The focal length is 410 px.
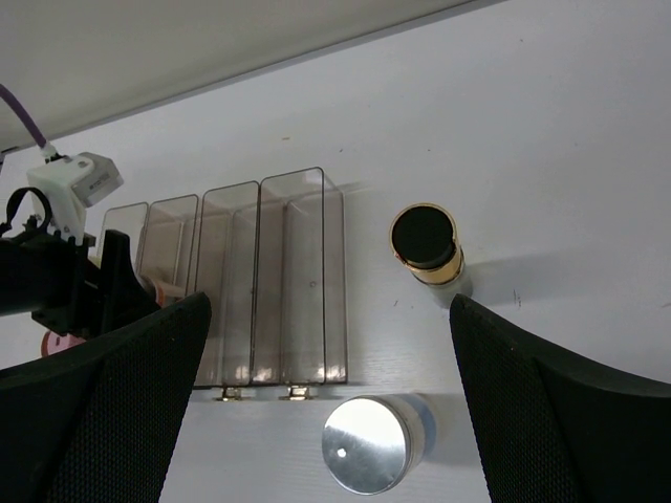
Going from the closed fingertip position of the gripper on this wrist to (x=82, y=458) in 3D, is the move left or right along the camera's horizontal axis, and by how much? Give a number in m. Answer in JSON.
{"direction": "left", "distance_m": 0.044}

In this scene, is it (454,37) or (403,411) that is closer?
(403,411)

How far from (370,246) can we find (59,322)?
29.9cm

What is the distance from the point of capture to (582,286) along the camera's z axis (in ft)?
1.229

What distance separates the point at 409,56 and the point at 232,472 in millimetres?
533

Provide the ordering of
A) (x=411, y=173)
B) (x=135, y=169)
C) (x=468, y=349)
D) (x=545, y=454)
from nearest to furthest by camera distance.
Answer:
(x=545, y=454) < (x=468, y=349) < (x=411, y=173) < (x=135, y=169)

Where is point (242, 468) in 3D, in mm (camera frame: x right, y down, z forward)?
(-109, 236, 437)

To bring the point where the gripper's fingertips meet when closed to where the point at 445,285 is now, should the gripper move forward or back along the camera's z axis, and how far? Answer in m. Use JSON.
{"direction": "forward", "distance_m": 0.167}

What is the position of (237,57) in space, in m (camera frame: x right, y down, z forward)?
(-0.159, -0.283, 0.605)

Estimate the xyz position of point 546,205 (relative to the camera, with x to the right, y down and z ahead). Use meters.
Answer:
(0.201, -0.042, 0.407)

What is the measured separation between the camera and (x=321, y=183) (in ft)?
1.658

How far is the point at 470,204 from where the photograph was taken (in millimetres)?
435

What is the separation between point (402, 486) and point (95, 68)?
0.692 meters

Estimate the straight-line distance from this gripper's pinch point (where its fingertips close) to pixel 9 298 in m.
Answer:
0.277

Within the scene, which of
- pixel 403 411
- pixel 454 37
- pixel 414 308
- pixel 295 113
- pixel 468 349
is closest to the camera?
pixel 468 349

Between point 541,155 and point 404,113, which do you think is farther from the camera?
point 404,113

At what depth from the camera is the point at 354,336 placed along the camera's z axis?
0.437 meters

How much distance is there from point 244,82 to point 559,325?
0.526 meters

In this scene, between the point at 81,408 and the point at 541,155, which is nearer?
the point at 81,408

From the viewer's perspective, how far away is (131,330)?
0.104m

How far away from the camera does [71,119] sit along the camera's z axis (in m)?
0.725

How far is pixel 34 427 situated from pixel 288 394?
0.400 meters

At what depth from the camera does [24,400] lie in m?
0.064

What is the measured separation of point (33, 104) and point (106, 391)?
0.809 m

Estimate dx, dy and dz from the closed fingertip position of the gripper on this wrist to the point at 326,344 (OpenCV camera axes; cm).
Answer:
(-1.4, 8.4, 29.6)

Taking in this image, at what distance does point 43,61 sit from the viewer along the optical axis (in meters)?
0.595

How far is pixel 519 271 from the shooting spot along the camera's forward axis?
39.8 cm
